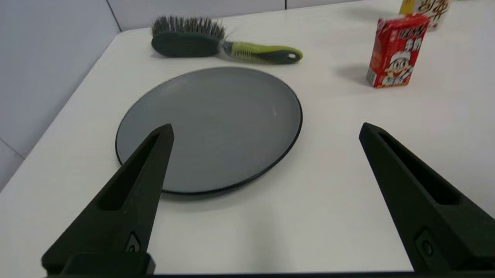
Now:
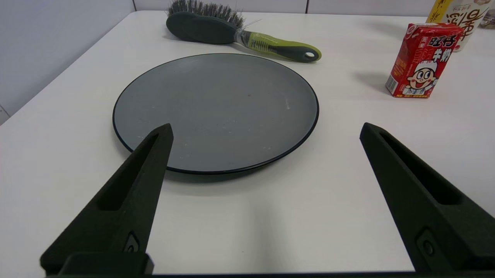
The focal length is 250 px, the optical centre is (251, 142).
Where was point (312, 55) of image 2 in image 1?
[294, 56]
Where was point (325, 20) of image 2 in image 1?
[305, 14]
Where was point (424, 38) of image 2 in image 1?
[394, 32]
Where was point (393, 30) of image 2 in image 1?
[373, 16]
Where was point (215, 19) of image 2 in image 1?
[197, 34]
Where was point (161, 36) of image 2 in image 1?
[148, 55]
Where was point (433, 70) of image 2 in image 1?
[407, 59]
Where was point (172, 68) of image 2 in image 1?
[162, 91]
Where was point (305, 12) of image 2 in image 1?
[285, 8]
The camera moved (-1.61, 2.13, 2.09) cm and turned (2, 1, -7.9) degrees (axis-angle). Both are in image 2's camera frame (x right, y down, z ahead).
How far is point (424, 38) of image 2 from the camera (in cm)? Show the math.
In image 1: (394, 32)
Lens distortion: small
With the camera's turn undone = (394, 32) rotated by (-2, -1, 7.9) degrees = (399, 63)
Disparity in x = 399 − 424 = -25 px
Pixels from centre = 399 − 251 = 148 px
Depth = (focal length × move right − pixels from centre × move ahead) / disparity = (250 × (-1.61) − 148 × 2.09) / (-25) = (-402.5 − 309.32) / (-25) = -711.82 / (-25) = 28.5 cm
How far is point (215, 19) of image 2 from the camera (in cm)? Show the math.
In image 1: (197, 34)
Lens distortion: small
With the camera's turn undone = (197, 34) rotated by (-2, -1, 7.9) degrees = (208, 37)
Disparity in y = 37 − 19 = 18 px
Pixels from centre = 37 − 142 = -105 px
Depth = (focal length × move down − pixels from centre × move ahead) / disparity = (250 × 2.13 − (-105) × 2.09) / 18 = (532.5 − (-219.45)) / 18 = 751.95 / 18 = 41.8 cm
